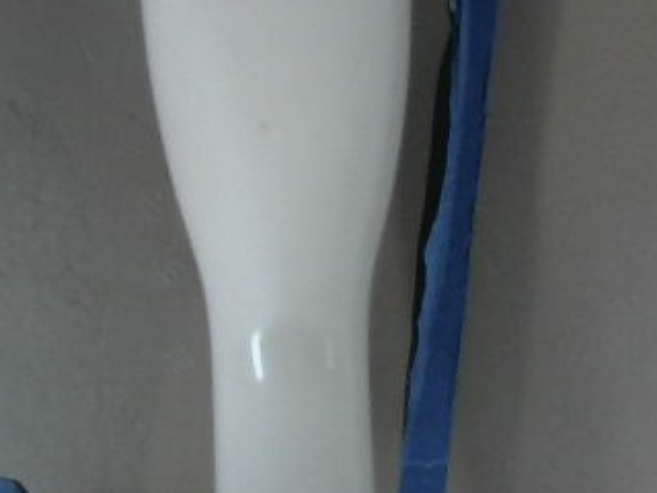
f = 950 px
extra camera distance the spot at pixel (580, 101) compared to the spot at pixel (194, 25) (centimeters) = 5.7
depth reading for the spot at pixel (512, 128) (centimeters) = 18.8
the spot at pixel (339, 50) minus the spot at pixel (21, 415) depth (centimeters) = -6.3
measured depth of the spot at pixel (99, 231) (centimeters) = 18.8
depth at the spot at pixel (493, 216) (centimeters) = 19.0
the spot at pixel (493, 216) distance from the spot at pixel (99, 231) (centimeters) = 7.8
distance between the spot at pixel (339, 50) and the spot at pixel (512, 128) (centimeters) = 6.7
